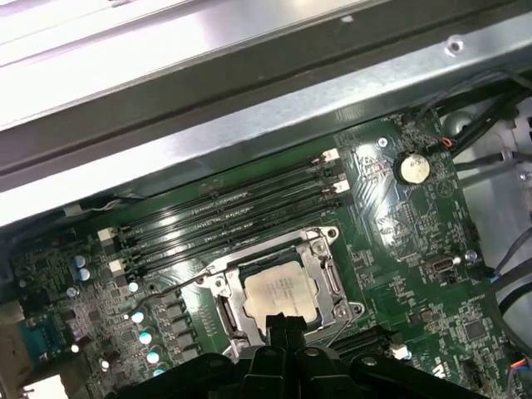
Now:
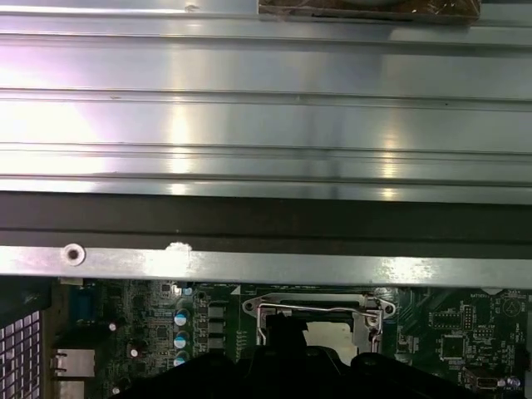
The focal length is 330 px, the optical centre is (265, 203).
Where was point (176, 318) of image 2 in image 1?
[133, 317]
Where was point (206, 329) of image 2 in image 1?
[168, 317]
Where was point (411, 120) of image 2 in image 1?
hidden
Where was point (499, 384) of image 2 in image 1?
[454, 262]
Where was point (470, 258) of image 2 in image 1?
[226, 115]
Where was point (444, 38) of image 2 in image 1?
out of view
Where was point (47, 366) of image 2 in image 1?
out of view
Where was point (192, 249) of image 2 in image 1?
moved
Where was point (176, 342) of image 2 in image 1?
[141, 338]
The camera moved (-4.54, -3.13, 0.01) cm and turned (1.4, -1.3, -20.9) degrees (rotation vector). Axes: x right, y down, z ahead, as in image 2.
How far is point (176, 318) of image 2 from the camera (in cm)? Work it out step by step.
Same point in image 1: (133, 317)
Lens distortion: small
With the camera's turn undone = (133, 317) rotated by (-1.4, 1.3, 20.9) degrees = (107, 271)
Disparity in x = 107 - 176 = -69 px
Pixels from centre = 107 - 265 = -158 px
Depth = (focal length · move right - pixels from centre · move ahead) / disparity = (330 · (-4.54) - (-158) · 0.01) / (-69) = (-1498.2 - (-1.58)) / (-69) = -1496.62 / (-69) = 21.7 cm
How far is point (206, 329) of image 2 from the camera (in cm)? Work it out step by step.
Same point in image 1: (168, 317)
Lens distortion: small
With the camera's turn undone = (168, 317) rotated by (-1.4, 1.3, 20.9) degrees = (140, 284)
Disparity in x = 140 - 206 = -66 px
Pixels from centre = 140 - 265 = -125 px
Depth = (focal length · move right - pixels from centre · move ahead) / disparity = (330 · (-4.54) - (-125) · 0.01) / (-66) = (-1498.2 - (-1.25)) / (-66) = -1496.95 / (-66) = 22.7 cm
